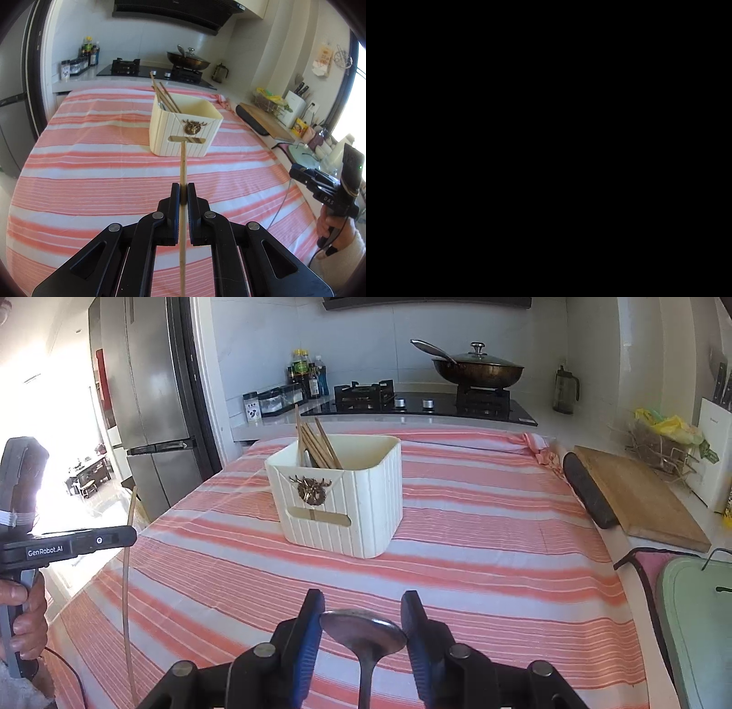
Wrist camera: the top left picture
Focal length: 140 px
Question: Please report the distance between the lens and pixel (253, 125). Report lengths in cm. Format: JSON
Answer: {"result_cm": 61.4}

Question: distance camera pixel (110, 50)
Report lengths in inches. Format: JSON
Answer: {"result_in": 32.7}

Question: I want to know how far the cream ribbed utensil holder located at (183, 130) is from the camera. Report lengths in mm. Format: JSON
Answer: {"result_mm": 314}

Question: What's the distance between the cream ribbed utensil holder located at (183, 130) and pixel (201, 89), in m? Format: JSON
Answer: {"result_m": 0.554}

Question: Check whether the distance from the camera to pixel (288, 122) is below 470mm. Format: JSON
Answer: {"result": false}

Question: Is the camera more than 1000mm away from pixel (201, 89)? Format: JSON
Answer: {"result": false}

